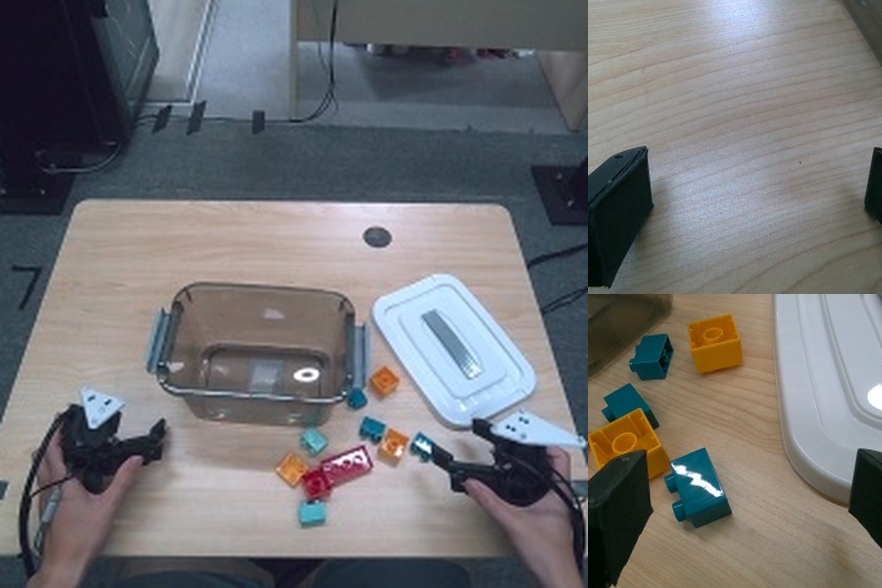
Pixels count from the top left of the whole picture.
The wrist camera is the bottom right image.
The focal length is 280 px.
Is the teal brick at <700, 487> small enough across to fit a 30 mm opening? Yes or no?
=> Yes.
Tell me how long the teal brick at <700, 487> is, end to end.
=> The maximum extent of the teal brick at <700, 487> is roughly 34 mm.
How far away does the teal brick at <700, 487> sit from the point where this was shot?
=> The teal brick at <700, 487> appears at a camera distance of 128 mm.
